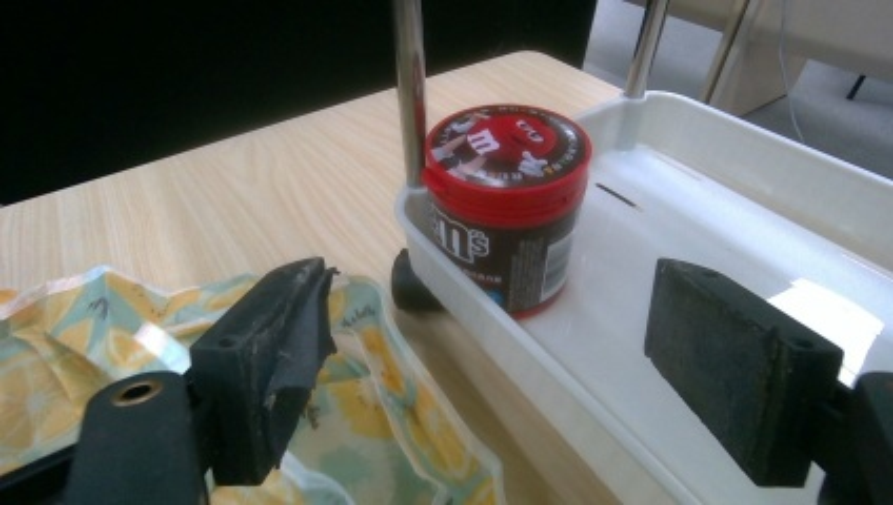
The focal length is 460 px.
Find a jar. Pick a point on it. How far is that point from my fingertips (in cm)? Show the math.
Where the fingertips would meet: pixel (481, 279), depth ≈ 11.2 cm
Jar: pixel (508, 207), depth ≈ 15.9 cm
Forward = object depth - fingertip depth = 15.9 - 11.2 = 4.7 cm
Right of the fingertips ≈ 1.3 cm
Down from the fingertips ≈ -2.2 cm
Distance = √(forward² + right² + down²) = √(4.7² + 1.3² + (-2.2)²) = 5.3 cm
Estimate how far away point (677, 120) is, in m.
0.29
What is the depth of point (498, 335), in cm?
17.2
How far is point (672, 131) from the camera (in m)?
0.29
